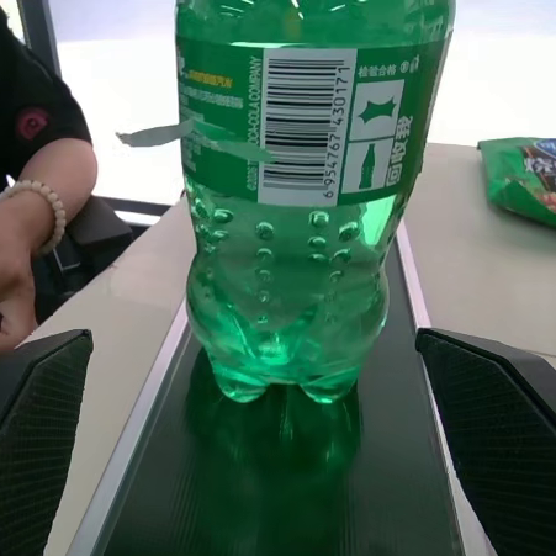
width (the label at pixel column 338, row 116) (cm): 3.0
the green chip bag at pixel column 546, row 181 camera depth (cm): 40.5
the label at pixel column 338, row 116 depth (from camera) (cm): 9.2
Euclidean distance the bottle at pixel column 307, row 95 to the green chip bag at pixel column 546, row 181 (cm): 41.6
